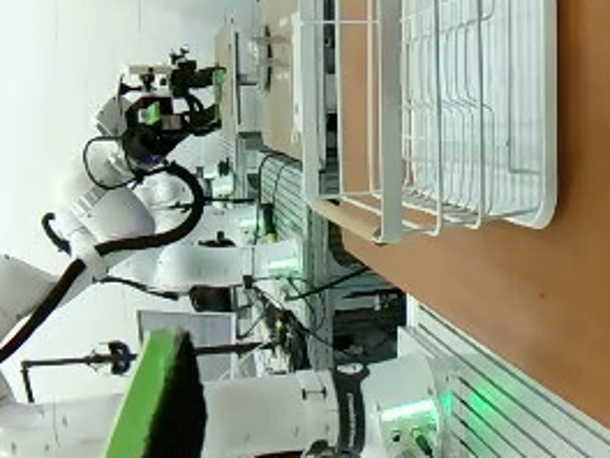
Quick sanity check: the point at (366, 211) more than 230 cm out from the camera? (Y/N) N.
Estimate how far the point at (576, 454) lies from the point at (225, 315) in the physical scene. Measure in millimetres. 2350 mm.
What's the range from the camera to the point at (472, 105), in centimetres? 77 cm.
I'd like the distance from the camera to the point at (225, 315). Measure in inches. 120 in.
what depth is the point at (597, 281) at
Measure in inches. 22 in.
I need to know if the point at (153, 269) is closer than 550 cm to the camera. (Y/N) Y.
